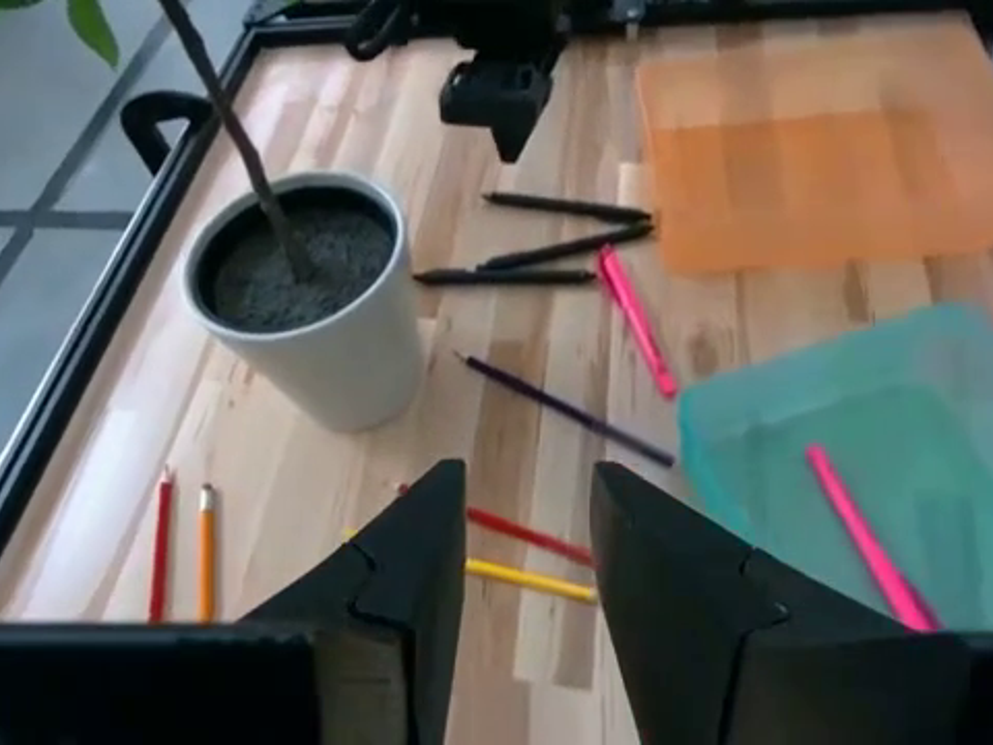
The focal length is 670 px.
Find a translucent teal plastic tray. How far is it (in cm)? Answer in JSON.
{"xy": [991, 487], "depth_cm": 39.4}
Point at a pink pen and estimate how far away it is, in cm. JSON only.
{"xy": [609, 265], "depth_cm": 51.5}
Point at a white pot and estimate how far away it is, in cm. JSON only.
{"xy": [342, 363], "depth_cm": 38.9}
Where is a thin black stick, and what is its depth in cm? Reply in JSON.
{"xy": [228, 114], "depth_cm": 31.7}
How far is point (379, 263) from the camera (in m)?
0.397
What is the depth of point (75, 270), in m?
1.970
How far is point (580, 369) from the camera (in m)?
0.479
